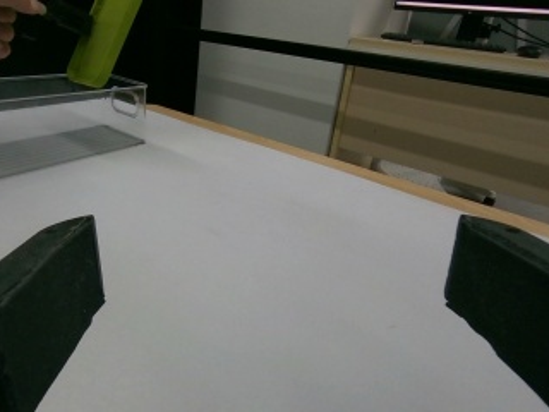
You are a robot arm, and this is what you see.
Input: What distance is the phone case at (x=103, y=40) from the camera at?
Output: Roughly 38.9 centimeters.
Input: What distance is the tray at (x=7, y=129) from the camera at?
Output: Roughly 32.6 centimeters.
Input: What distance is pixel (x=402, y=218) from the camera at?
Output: Roughly 37.2 centimeters.
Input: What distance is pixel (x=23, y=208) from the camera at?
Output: Roughly 29.2 centimeters.
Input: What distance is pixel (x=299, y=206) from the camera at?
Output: Roughly 36.5 centimeters.
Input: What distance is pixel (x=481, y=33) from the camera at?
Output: Roughly 165.9 centimeters.
